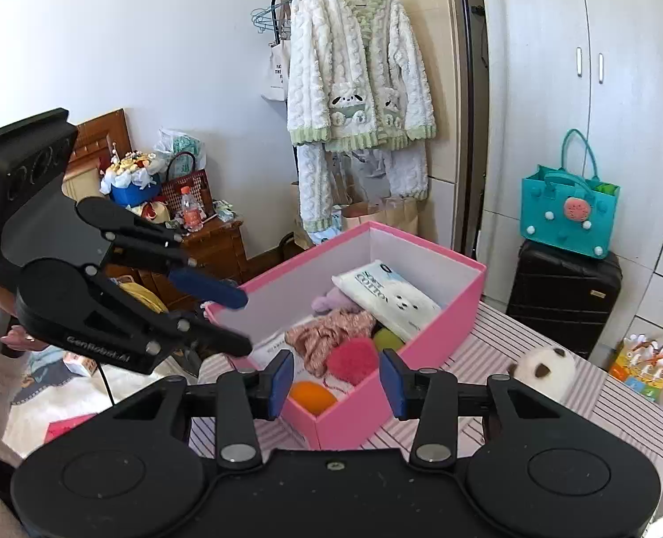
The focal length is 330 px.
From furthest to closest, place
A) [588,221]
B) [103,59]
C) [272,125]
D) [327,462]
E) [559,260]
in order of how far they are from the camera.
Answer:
1. [272,125]
2. [103,59]
3. [559,260]
4. [588,221]
5. [327,462]

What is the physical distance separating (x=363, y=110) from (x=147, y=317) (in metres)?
0.993

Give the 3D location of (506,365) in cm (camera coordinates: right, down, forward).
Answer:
(22.0, 12.0, 36.1)

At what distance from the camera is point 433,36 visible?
3.147ft

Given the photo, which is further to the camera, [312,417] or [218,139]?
[218,139]

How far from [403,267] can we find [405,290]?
4.8 cm

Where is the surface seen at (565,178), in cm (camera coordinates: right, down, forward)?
(62.4, -25.2, 70.1)

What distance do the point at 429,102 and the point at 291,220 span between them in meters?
0.949

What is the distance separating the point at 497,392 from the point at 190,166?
1361 millimetres

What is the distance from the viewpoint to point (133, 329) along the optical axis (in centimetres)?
13.8

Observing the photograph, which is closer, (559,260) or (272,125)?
(559,260)

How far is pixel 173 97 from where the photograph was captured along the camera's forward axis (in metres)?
1.118

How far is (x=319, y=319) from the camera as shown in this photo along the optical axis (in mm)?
409

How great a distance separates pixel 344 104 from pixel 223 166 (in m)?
0.700

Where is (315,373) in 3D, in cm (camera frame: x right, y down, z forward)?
(-1.8, 12.3, 37.3)

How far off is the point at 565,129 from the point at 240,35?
1.315 metres

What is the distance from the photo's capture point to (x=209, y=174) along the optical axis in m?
1.368

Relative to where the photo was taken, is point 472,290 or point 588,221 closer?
point 472,290

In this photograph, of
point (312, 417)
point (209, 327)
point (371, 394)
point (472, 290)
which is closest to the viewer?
point (209, 327)

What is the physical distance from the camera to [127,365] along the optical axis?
0.433 feet

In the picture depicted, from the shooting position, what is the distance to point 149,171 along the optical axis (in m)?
1.019

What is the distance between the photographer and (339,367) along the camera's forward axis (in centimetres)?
35.7

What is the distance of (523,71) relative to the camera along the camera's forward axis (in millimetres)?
747
